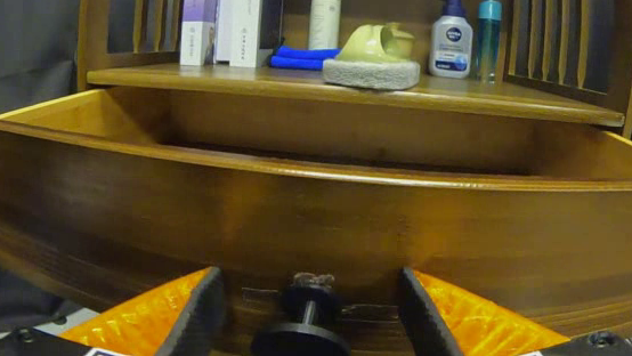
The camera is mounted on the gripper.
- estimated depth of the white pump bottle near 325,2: 48.9 cm
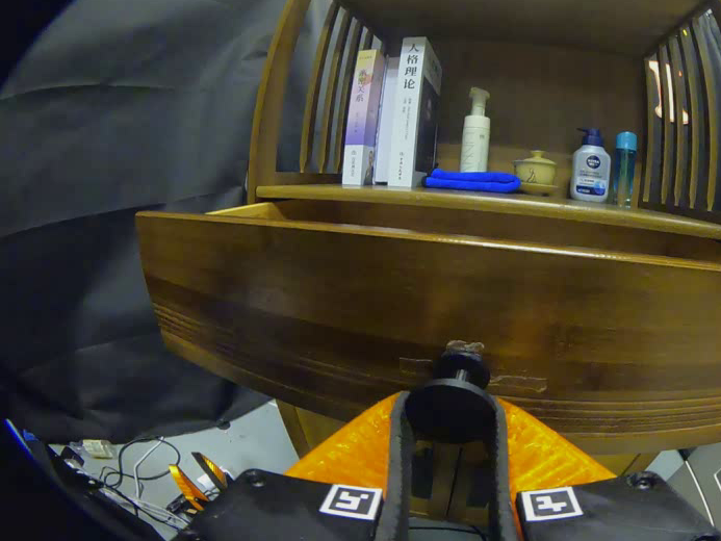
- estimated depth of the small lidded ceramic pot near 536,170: 46.5 cm
